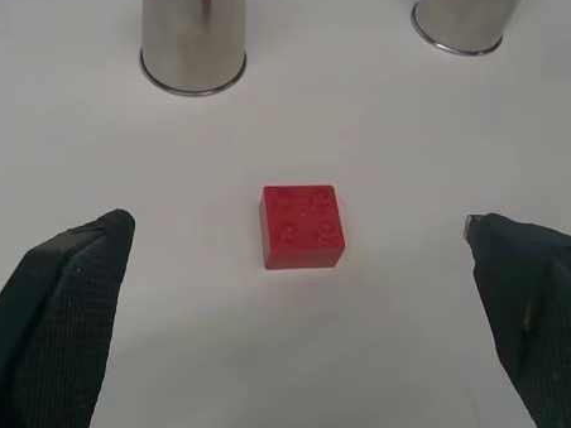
Q: Estimate the camera's range to point column 1, row 368. [cm] Number only.
A: 5.6
Q: Point to a small red block, then give the depth in cm.
A: column 302, row 225, 20.4 centimeters
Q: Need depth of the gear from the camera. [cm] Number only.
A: not in view
Q: what is distance of point column 325, row 243 to the camera
[cm] Number only.
A: 20.2
